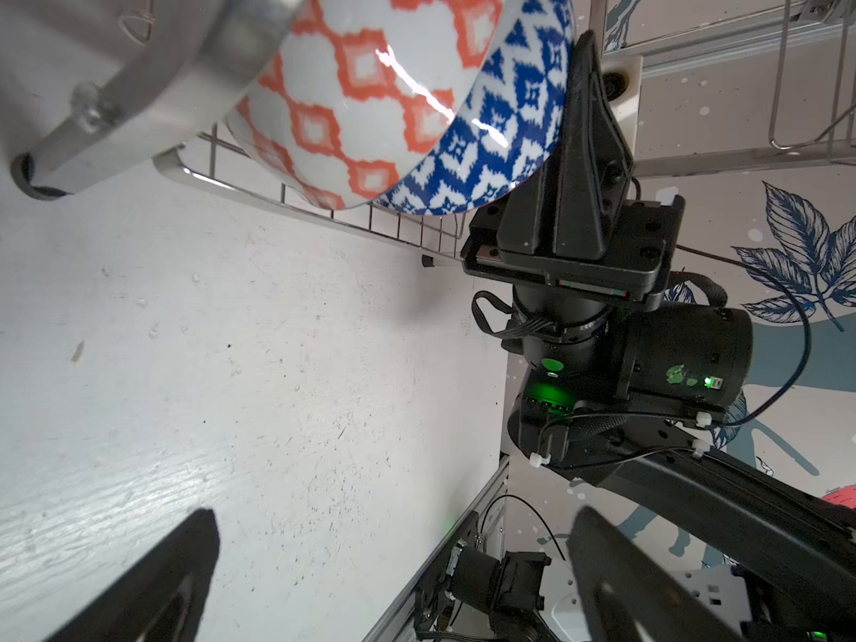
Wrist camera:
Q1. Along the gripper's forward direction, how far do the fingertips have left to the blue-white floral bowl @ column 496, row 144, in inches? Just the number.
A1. 3.2

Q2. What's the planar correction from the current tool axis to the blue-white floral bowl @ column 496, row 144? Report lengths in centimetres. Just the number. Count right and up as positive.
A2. (3.9, 8.0)

